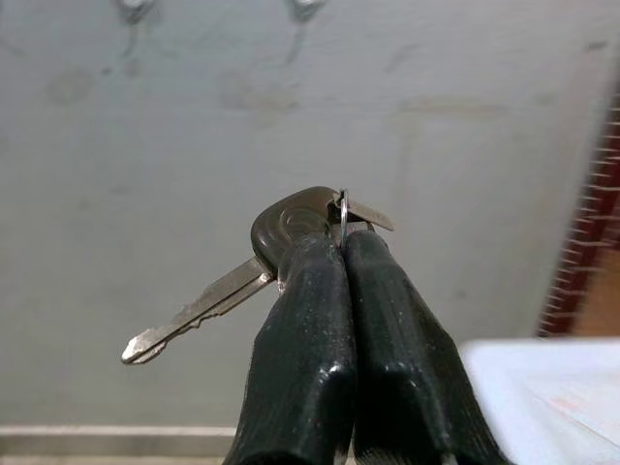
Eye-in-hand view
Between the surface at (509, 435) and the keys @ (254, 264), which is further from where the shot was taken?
surface at (509, 435)
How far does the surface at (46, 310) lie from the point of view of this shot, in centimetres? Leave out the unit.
82.6
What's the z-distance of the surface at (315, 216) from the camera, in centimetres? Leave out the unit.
11.9
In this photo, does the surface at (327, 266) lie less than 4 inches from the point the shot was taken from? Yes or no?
yes
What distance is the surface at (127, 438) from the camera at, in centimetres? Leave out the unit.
91.7
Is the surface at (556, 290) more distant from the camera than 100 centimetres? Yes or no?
no
